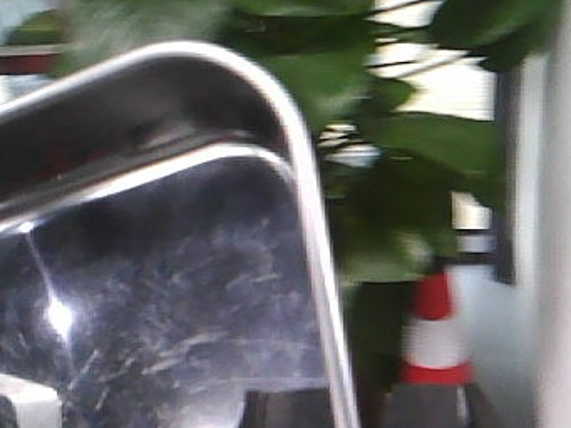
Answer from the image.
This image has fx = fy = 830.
<question>From the camera, how far is the silver tray @ (x=81, y=397)?</question>
<answer>6.7 in</answer>
<question>How far away does pixel (x=555, y=326) sit from the point where this was shot?</question>
<answer>42.4 in</answer>
<question>I'm checking: pixel (x=334, y=392) further than 7 in from the camera?</question>
<answer>No</answer>
<question>Pixel (x=262, y=370) or pixel (x=0, y=176), farther from camera?</question>
<answer>Pixel (x=0, y=176)</answer>
<question>At what distance from the camera does pixel (x=2, y=422) appear?</question>
<answer>7.1 in</answer>
<question>Range to pixel (x=126, y=208)?</question>
<answer>6.8 in</answer>
